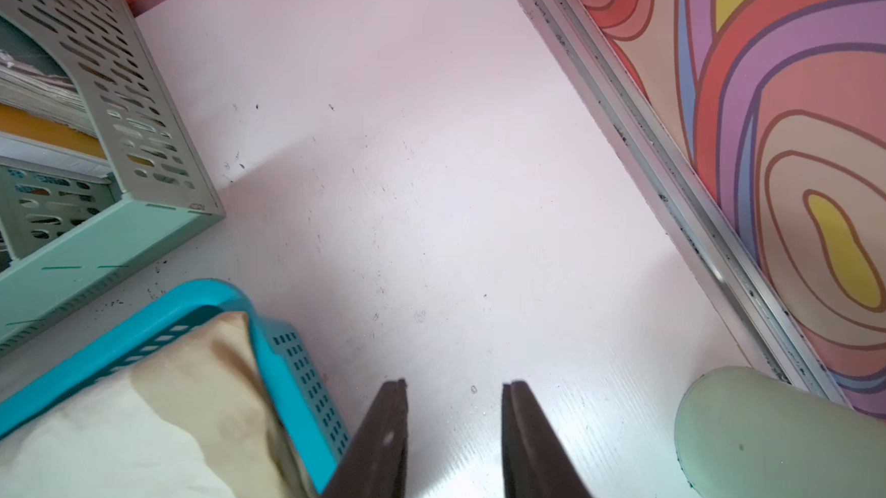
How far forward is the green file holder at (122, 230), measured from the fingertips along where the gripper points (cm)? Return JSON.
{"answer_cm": 15.3}
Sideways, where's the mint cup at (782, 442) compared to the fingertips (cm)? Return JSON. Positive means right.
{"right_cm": 18.8}
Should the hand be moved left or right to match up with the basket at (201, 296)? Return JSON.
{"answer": "left"}
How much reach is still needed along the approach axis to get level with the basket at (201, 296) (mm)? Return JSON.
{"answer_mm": 95}
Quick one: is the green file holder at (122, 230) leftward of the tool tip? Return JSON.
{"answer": true}
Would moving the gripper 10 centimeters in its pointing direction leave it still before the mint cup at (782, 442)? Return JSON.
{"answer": false}
